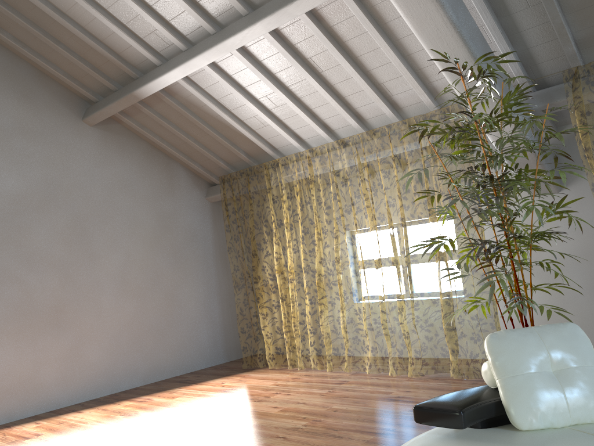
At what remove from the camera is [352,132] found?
580 cm

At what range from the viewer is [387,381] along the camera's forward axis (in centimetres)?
506

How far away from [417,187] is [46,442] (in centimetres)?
1062

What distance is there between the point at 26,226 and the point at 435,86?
14.7ft

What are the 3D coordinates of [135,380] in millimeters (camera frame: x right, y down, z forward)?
(-1953, 1903, 6217)

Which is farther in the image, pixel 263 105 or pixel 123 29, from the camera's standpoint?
pixel 263 105

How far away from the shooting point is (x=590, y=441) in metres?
2.00

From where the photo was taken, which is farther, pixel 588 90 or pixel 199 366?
pixel 588 90

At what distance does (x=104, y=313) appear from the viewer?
19.8 ft

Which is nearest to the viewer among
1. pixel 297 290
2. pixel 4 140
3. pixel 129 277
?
pixel 4 140

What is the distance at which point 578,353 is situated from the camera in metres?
2.29

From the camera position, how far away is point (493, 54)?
13.2 ft

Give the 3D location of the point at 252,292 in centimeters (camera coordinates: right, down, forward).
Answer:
(-152, 237, 1743)

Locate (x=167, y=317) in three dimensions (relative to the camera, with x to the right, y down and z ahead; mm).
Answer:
(-1680, 1227, 6696)

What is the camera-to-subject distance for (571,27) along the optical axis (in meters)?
4.05

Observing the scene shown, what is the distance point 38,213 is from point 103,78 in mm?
1649

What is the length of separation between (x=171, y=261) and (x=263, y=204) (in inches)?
410

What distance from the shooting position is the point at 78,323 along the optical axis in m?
5.79

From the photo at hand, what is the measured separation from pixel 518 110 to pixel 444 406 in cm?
218

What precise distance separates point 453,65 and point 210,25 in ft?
7.25

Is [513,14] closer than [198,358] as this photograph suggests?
Yes

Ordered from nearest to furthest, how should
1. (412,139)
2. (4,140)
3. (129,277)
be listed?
(4,140) → (129,277) → (412,139)

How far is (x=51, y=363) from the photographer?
5.51 m
